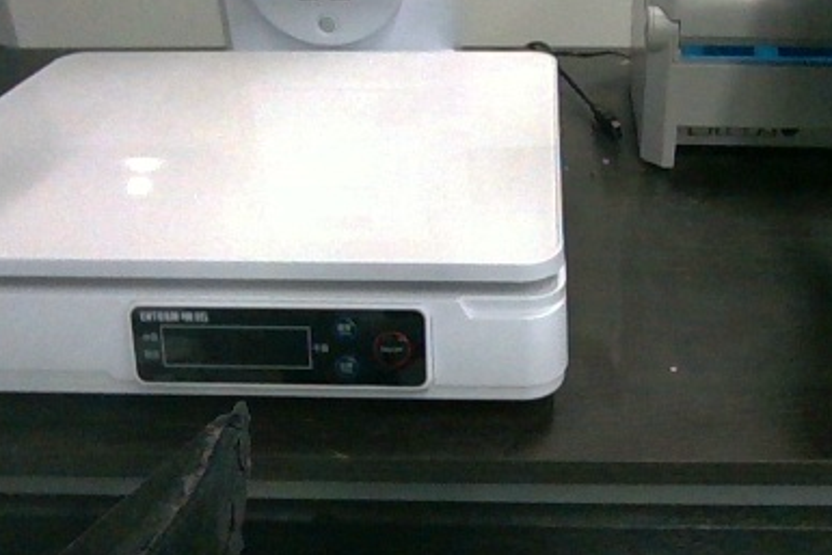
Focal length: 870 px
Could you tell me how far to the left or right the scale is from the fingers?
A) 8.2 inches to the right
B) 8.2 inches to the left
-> B) 8.2 inches to the left
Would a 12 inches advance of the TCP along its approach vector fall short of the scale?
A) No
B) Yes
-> A) No
